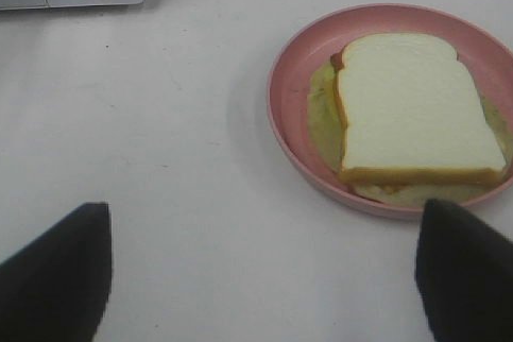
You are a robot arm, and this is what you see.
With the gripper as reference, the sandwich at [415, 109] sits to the right.
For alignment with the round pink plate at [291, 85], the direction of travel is right.
